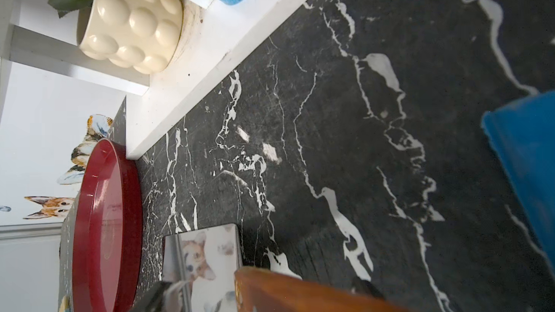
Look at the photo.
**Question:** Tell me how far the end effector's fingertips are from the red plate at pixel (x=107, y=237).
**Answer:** About 44.7 cm.

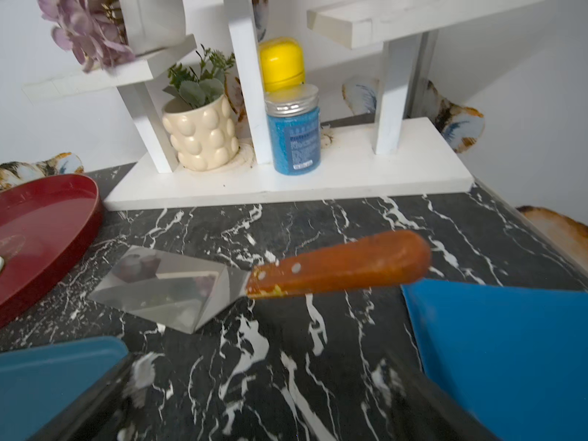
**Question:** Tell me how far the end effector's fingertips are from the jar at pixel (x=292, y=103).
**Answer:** About 24.3 cm.

